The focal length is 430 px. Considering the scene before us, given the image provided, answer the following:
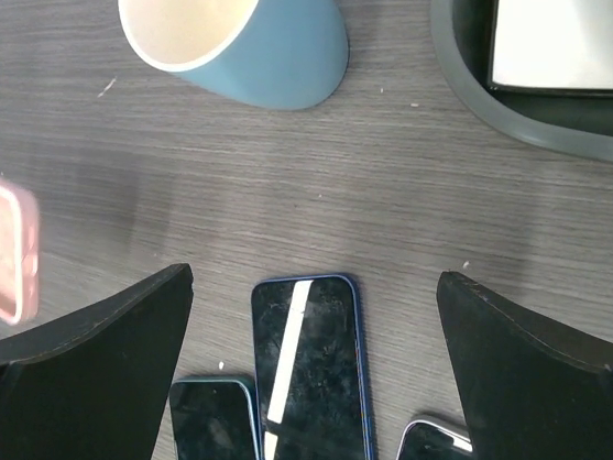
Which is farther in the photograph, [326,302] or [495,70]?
[326,302]

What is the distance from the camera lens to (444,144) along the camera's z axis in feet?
0.741

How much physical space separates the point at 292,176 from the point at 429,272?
102 mm

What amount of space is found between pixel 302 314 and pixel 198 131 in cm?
14.8

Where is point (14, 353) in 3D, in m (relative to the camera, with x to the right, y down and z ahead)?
(-0.049, 0.021, 0.074)

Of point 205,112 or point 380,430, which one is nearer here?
point 380,430

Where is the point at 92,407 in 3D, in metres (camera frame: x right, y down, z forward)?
(-0.043, 0.036, 0.088)

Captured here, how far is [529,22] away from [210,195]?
0.211 meters

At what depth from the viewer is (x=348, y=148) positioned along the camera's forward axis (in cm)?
25.1

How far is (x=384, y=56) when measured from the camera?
9.55 inches

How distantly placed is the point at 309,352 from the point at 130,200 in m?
0.187

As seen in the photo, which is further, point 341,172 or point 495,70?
point 341,172

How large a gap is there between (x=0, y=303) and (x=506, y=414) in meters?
0.268

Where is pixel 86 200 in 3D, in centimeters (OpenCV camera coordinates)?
(-18.2, -2.4, 36.0)

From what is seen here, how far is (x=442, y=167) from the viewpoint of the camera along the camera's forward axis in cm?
22.6

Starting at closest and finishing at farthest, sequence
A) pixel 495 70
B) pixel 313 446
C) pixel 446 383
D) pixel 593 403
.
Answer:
pixel 593 403 < pixel 495 70 < pixel 446 383 < pixel 313 446

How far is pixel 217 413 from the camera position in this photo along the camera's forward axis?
0.279 m

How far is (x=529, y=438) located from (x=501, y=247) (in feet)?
0.465

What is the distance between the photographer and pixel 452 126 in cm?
22.4

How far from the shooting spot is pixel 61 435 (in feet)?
0.254

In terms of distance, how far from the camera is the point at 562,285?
0.198 m

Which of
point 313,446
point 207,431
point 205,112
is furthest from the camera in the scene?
point 205,112

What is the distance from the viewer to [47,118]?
389 mm
